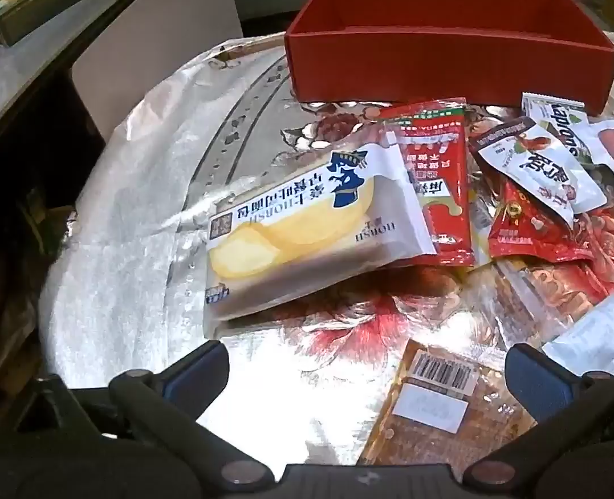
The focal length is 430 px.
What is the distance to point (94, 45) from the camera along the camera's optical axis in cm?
34.4

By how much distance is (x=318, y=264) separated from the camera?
8.23 inches

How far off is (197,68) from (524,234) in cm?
37.9

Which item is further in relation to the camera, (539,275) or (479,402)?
(539,275)

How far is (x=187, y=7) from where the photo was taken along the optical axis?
21.90 inches

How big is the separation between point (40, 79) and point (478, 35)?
351mm

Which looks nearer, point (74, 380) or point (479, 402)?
point (479, 402)

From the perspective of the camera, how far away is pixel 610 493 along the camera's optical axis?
4.2 cm

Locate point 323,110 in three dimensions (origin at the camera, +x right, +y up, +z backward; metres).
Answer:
(0.012, 0.120, -0.355)

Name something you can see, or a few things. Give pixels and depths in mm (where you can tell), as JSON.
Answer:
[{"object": "clear barcoded packet", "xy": [438, 393]}, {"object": "bread packet", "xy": [307, 222], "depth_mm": 225}, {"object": "red sachet", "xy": [435, 182], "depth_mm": 222}]

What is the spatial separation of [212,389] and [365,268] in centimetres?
10.2

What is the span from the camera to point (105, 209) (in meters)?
0.33

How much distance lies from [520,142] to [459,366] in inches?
6.12

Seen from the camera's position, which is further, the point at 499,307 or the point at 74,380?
the point at 74,380

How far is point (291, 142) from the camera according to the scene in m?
0.33

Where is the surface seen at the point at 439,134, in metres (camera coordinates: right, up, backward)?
(0.080, 0.071, -0.245)

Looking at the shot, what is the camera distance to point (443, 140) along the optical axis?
24.1cm

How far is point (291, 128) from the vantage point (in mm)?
346
